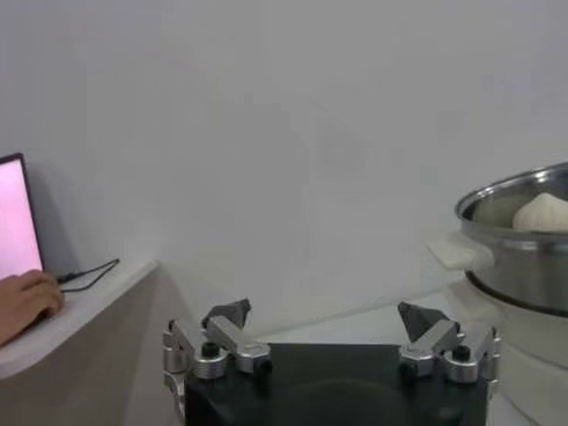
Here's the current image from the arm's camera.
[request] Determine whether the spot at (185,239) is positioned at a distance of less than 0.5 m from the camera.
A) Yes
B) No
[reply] B
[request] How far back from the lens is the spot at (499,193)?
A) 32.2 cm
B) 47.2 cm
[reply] B
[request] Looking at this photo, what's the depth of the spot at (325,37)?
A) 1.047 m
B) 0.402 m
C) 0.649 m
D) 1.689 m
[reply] C
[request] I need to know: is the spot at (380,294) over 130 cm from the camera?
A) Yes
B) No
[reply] B
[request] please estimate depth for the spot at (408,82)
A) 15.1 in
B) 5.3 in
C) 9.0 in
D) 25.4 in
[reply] D
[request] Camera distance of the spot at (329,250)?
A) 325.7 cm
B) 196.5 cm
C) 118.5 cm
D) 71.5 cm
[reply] D
